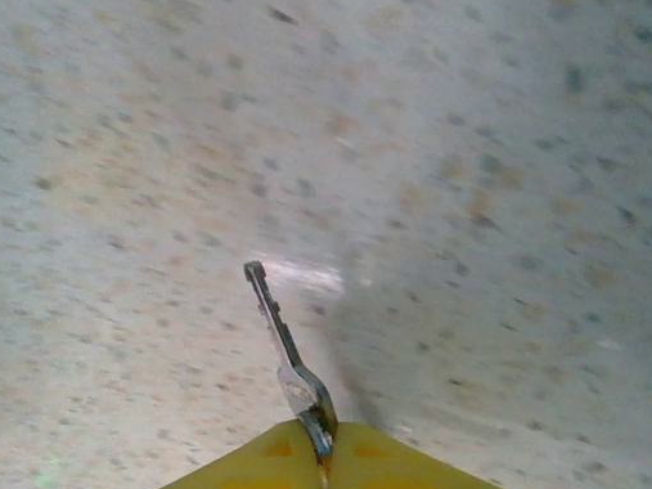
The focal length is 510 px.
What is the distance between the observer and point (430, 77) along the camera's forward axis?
0.077 metres

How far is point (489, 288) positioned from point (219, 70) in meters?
0.061

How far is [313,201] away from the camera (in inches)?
3.69

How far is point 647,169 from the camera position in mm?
70

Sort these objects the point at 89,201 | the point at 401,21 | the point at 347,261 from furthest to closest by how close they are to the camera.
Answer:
1. the point at 89,201
2. the point at 347,261
3. the point at 401,21

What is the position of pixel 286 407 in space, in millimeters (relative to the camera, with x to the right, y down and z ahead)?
(-10, 39, 119)

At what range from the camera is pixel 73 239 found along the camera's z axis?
127mm

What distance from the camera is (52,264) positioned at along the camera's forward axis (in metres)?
0.135

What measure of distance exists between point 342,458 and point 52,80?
98 mm

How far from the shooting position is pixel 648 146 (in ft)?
0.225

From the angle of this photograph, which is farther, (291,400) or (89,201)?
(89,201)

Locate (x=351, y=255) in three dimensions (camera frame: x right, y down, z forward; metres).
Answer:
(0.005, 0.002, 0.095)

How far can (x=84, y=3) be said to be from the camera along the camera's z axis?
3.83 inches

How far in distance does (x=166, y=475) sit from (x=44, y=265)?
0.075 meters

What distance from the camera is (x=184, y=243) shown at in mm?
111

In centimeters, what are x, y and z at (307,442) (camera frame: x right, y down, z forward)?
(-0.3, 3.3, 8.1)

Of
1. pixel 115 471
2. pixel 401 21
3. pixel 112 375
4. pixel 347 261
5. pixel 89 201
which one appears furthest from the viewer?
pixel 115 471

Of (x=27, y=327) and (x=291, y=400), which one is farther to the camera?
(x=27, y=327)

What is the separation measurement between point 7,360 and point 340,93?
154mm

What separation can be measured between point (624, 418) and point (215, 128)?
0.294 feet

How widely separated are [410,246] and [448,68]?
0.098 feet

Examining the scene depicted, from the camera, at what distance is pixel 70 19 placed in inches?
3.95

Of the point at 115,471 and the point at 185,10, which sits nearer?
the point at 185,10
